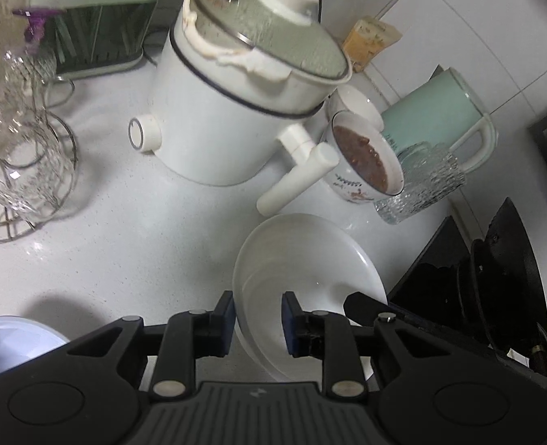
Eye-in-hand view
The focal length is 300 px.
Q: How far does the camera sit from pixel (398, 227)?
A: Approximately 0.518 metres.
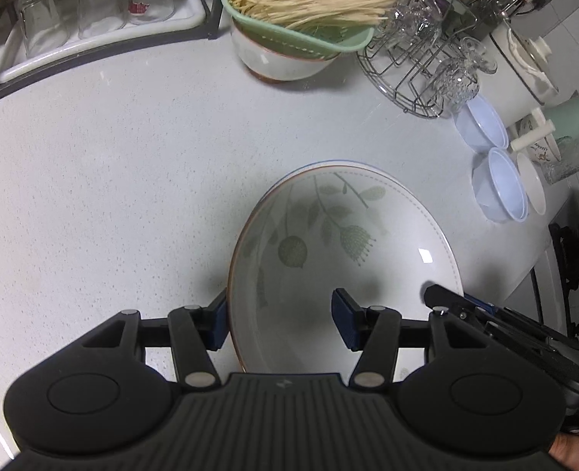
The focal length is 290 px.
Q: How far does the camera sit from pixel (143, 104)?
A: Approximately 0.223 metres.
